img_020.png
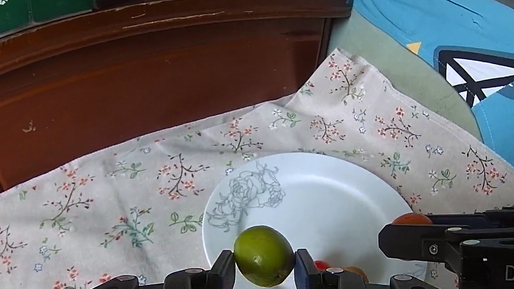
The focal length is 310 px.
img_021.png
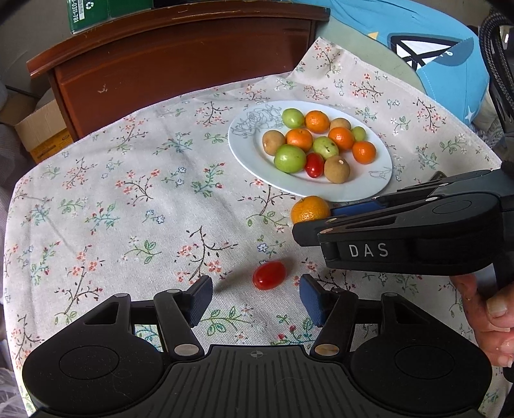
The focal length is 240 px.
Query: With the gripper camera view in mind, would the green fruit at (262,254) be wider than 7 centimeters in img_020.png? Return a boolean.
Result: false
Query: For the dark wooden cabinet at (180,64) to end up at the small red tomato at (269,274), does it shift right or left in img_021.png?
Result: right
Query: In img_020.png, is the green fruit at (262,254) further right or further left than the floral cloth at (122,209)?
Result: right
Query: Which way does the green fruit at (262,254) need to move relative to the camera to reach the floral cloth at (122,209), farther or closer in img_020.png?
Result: farther
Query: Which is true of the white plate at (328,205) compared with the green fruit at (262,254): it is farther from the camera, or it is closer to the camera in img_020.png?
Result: farther
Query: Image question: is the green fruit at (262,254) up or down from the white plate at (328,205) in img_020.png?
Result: down
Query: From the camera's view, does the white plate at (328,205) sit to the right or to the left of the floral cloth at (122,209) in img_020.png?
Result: right
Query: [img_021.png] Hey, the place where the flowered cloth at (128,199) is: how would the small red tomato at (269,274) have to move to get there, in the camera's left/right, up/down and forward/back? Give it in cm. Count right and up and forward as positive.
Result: -14.2, 6.1, 5.2
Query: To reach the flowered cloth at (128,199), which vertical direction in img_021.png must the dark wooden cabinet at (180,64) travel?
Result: down
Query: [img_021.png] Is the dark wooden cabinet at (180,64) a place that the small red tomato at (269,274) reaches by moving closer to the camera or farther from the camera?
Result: farther
